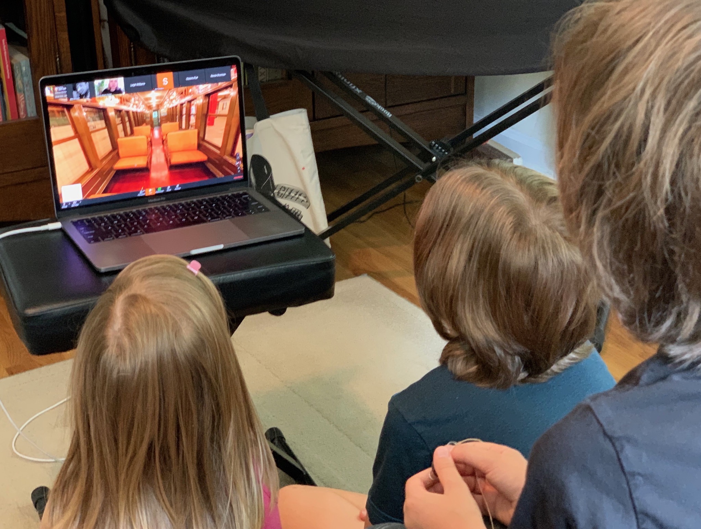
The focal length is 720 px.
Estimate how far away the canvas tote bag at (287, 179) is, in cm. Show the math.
Opposite edges: (292, 109), (316, 234)
Real size ≈ 36.5 cm
Size in pixels = √((316 - 292)² + (234 - 109)²) = 127 px
Distance = focal length · real size / size in pixels = 720 · 36.5 / 127 = 206.9 cm
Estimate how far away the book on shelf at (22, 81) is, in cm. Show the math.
Opposite edges: (12, 45), (23, 118)
Real size ≈ 20.0 cm
Size in pixels = √((23 - 12)² + (118 - 45)²) = 74 px
Distance = focal length · real size / size in pixels = 720 · 20.0 / 74 = 194.6 cm
